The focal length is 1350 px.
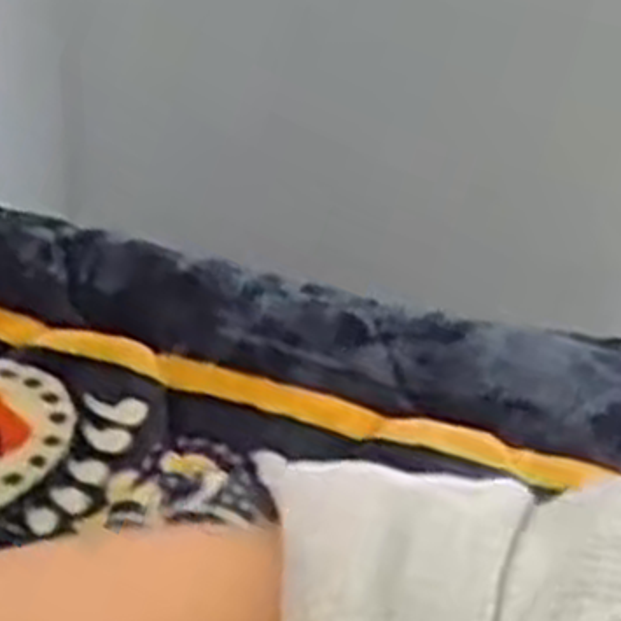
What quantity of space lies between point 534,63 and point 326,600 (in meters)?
0.228

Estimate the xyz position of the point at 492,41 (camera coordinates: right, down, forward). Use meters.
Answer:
(0.058, -0.087, 0.437)

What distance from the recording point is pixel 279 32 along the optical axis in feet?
1.623

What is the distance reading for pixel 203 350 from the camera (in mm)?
554

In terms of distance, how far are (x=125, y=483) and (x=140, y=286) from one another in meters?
0.104

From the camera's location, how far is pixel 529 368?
0.554 m

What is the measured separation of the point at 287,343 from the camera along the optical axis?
21.91 inches

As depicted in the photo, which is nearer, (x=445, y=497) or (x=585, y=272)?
(x=445, y=497)

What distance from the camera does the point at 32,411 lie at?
524 mm

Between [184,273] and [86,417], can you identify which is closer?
[86,417]

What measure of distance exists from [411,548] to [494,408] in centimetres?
25.1

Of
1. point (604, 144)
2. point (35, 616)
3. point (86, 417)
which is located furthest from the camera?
point (86, 417)

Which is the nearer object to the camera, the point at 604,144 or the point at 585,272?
the point at 604,144

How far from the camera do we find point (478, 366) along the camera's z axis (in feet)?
1.797

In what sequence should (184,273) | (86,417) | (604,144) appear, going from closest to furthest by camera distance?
(604,144), (86,417), (184,273)

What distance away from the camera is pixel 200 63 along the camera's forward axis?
543 millimetres

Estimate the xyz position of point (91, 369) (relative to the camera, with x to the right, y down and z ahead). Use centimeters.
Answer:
(-8.8, 2.4, 54.2)

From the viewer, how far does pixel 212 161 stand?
594mm

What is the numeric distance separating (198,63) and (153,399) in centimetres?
13.7

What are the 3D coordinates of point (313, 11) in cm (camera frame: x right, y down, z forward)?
(0.1, -10.5, 47.2)

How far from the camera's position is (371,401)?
0.537 metres

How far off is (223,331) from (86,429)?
0.240 feet

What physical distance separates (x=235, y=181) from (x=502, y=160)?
0.446 ft
